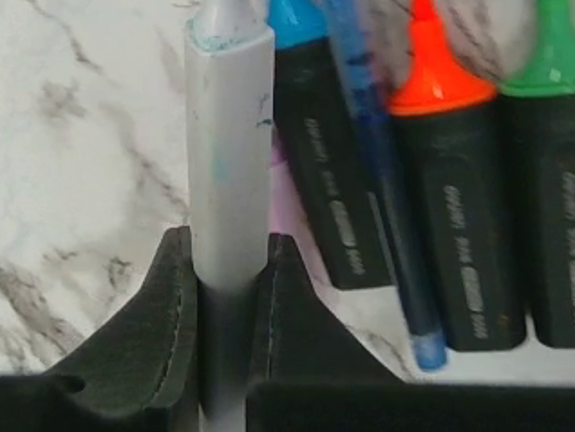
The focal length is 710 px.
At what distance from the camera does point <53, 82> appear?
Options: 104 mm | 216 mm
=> 216 mm
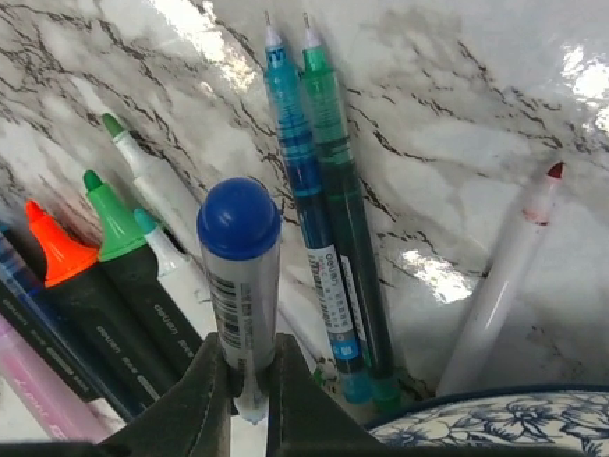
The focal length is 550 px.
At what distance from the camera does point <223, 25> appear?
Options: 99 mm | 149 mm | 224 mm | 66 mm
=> 149 mm
